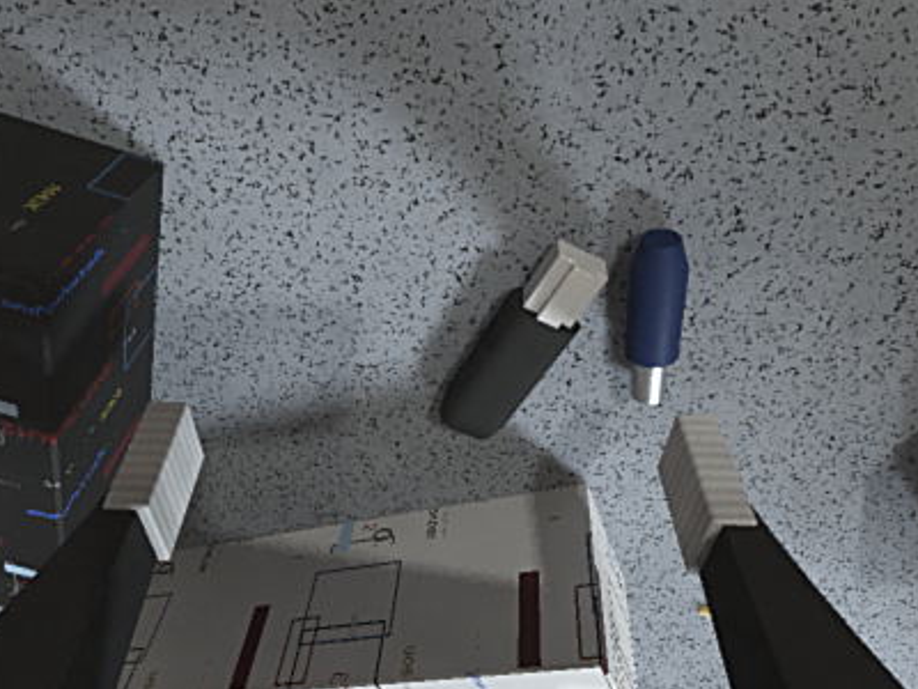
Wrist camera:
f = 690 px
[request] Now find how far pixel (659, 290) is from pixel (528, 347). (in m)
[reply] approx. 0.030 metres
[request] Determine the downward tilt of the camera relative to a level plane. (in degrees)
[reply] approx. 51°
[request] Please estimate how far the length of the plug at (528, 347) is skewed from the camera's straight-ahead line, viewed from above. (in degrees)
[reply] approx. 21°
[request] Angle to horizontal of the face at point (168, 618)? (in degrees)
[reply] approx. 90°
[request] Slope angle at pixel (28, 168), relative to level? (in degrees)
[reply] approx. 90°
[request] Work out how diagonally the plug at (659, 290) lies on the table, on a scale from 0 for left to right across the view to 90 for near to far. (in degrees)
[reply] approx. 85°
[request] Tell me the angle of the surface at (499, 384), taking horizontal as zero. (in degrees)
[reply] approx. 1°
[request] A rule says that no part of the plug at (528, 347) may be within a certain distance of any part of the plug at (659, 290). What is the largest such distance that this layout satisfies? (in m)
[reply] approx. 0.005 metres
